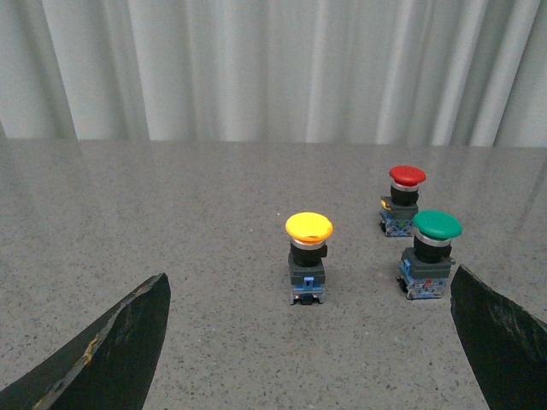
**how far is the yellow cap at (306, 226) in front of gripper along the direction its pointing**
Approximately 15.1 cm.

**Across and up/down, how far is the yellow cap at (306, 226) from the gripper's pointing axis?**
Right by 1.6 cm and down by 8.1 cm.

